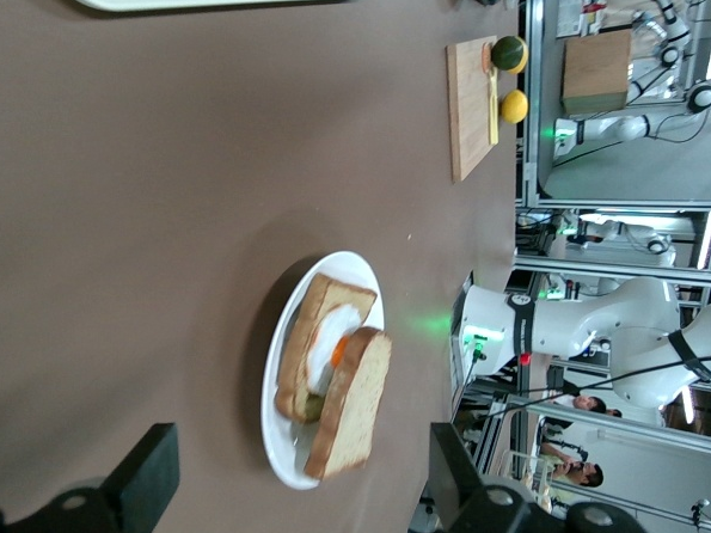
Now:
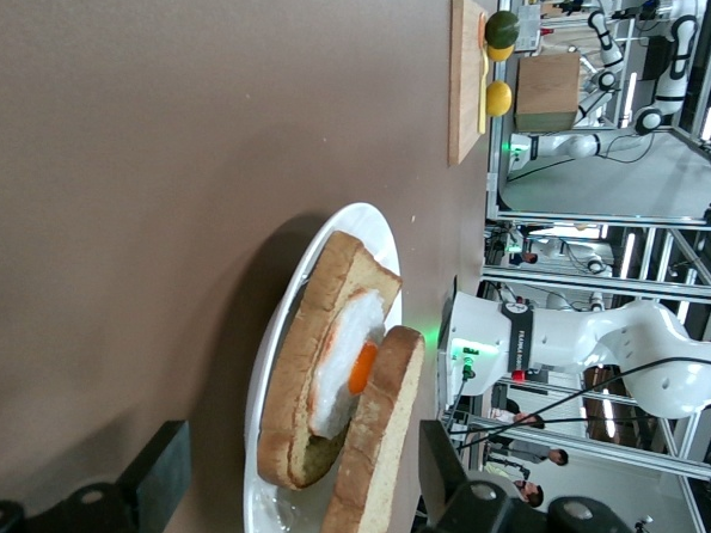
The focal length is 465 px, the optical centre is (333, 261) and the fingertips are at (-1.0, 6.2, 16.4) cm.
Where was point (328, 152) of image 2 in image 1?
[321, 215]
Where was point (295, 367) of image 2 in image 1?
[295, 352]
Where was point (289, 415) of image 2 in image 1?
[292, 380]
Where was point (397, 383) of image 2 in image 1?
[356, 361]
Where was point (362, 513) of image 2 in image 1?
[335, 436]
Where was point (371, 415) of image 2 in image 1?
[340, 380]
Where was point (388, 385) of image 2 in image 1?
[351, 363]
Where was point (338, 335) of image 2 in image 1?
[321, 333]
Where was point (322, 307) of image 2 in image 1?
[309, 318]
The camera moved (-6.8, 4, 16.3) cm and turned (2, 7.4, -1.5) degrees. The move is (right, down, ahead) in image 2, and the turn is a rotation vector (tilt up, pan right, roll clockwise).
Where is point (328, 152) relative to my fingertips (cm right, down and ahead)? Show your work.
Match in image 1: (321, 215)
Lens distortion: small
Corrected for the turn = (321, 215) rotated by (-2, -7.4, 1.5) degrees = (262, 230)
Shift in y = 230 - 152 = 78 px
Pixels from centre = 230 - 261 = -31 px
Depth = (focal length · move down - pixels from centre · move ahead) / shift = (465 · 4 - (-31) · 16.3) / 78 = (1860 - (-505.3)) / 78 = 2365.3 / 78 = 30.3 cm
Right of the camera = (x - centre x) · depth / focal length = (328 - 333) · 30.3 / 465 = -0.3 cm
Down from the camera = (y - centre y) · depth / focal length = (152 - 261) · 30.3 / 465 = -7.1 cm
Offset = (right, down, depth) - fingertips = (-0.3, -7.1, 30.3) - (-1.0, 6.2, 16.4) = (0.7, -13.3, 13.9) cm
Between the fingers? no
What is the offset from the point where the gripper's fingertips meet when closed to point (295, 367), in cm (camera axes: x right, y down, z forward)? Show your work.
Match in image 1: (295, 352)
Lens distortion: small
Corrected for the turn = (295, 352) rotated by (-2, -7.4, 1.5) degrees = (230, 369)
Shift in x = 230 - 295 = -65 px
Pixels from centre = 230 - 333 = -103 px
Depth = (focal length · move right - pixels from centre · move ahead) / shift = (465 · (-6.8) - (-103) · 16.3) / (-65) = (-3162 - (-1678.9)) / (-65) = -1483.1 / (-65) = 22.8 cm
Right of the camera = (x - centre x) · depth / focal length = (295 - 333) · 22.8 / 465 = -1.9 cm
Down from the camera = (y - centre y) · depth / focal length = (367 - 261) · 22.8 / 465 = 5.2 cm
Offset = (right, down, depth) - fingertips = (-1.9, 5.2, 22.8) - (-1.0, 6.2, 16.4) = (-0.9, -1.0, 6.4) cm
Between the fingers? no
